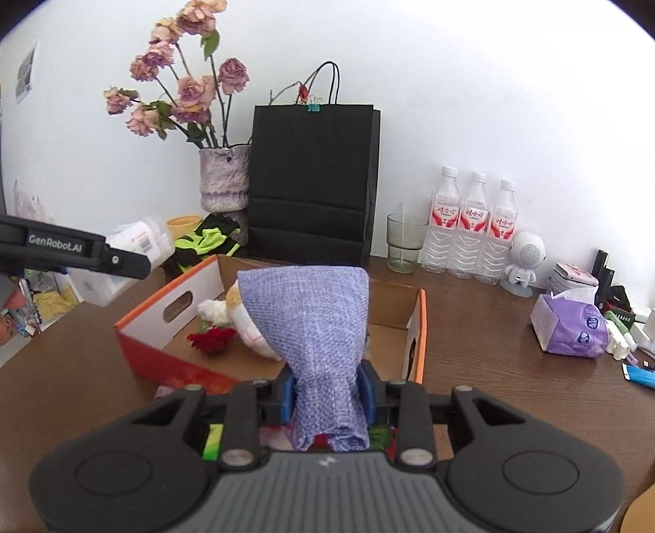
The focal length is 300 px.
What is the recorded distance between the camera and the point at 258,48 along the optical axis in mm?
532

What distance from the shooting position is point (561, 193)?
496 millimetres

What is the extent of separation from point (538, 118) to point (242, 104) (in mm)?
676

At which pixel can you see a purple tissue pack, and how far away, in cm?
(569, 327), 36.2 cm

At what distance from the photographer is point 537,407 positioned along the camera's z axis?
298 mm

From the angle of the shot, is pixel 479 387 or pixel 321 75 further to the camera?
pixel 321 75

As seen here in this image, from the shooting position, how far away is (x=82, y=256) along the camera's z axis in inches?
4.87

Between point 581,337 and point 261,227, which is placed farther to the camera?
point 261,227

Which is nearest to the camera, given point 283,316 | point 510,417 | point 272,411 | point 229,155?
point 510,417

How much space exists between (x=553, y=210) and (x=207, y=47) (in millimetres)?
749

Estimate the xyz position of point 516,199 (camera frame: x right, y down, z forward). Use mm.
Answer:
(403, -207, 541)

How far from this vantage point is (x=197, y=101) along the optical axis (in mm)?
439

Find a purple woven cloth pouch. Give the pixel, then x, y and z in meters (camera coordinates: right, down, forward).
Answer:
(312,323), at (-0.008, 0.013, 0.142)

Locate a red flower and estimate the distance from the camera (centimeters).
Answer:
(213,339), 34.5 centimeters

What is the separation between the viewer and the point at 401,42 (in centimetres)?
45.7

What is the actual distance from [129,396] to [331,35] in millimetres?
752

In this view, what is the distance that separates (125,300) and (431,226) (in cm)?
60.7

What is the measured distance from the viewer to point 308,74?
21.33 inches

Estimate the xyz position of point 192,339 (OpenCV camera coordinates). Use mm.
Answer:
(-165, 52, 342)

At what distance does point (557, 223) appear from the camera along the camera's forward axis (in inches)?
20.77
